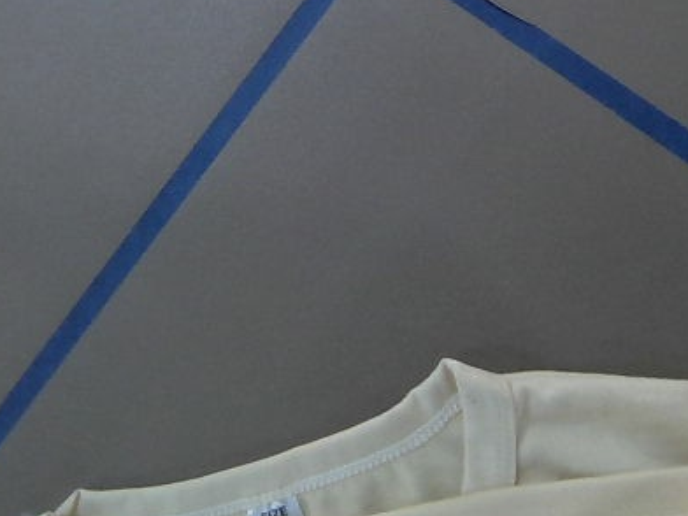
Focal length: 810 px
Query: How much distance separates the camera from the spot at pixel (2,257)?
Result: Close to 32.7 centimeters.
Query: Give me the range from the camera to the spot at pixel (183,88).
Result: It's roughly 31.6 centimeters from the lens.
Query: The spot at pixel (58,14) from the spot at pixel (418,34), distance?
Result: Looks like 15.0 centimeters.
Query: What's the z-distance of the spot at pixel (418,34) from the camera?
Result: About 30.1 centimeters.
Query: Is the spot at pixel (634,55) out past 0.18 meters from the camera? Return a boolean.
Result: true
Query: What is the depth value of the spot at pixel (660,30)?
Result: Around 28.6 centimeters.
